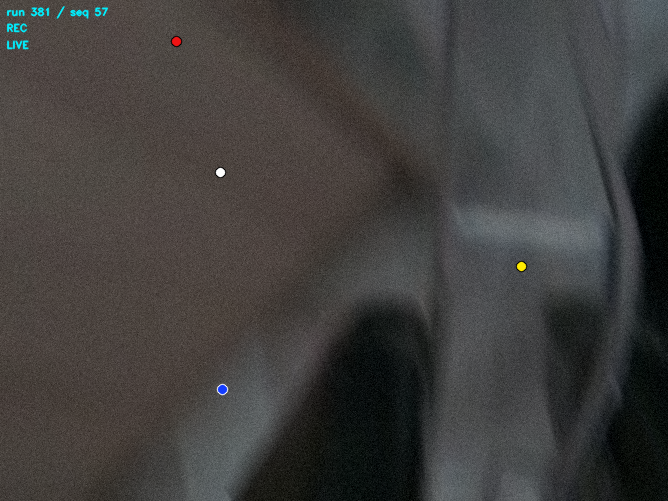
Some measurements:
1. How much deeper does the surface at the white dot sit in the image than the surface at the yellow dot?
47.8 centimetres
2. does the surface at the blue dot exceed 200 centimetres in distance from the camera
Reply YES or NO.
NO
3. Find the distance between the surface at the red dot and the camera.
47.0 centimetres
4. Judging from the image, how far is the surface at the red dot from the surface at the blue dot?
42.3 centimetres
